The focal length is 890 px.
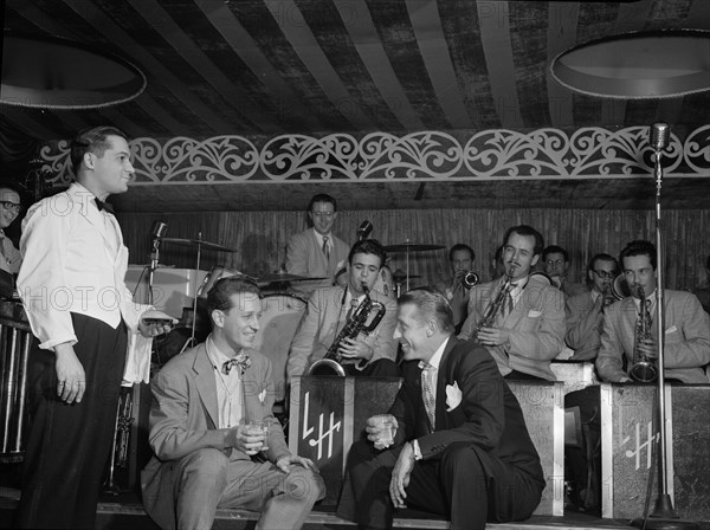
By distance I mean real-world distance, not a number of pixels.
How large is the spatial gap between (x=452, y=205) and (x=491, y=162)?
1712mm

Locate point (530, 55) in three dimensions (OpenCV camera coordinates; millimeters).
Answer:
(1161, -1388, 5895)

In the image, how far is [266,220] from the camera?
9617 mm

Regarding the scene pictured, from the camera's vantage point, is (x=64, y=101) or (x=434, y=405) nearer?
(x=434, y=405)

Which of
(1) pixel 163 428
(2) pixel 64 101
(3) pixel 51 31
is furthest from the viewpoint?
(2) pixel 64 101

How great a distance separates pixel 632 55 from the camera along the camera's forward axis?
6.22 m

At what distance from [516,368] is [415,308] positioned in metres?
1.54

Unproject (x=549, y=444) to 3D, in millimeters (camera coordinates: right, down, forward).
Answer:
(919, 846, 4211)

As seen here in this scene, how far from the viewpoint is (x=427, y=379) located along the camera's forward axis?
3768mm

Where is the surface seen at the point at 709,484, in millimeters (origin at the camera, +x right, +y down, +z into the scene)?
(1625, 1007, 4090)

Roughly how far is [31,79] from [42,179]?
40.2 inches

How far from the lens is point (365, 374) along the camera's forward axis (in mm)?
5137

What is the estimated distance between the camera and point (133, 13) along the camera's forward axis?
545 centimetres

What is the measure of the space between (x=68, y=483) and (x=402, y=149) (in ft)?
16.4

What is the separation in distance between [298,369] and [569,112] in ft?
10.9

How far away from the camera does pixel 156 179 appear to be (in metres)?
7.80

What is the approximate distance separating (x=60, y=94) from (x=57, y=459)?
15.0 feet

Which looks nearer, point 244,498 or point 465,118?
point 244,498

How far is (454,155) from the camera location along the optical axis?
300 inches

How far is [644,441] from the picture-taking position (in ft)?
13.7

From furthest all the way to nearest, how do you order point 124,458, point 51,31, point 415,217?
point 415,217 → point 51,31 → point 124,458

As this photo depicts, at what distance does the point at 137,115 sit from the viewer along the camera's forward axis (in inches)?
292
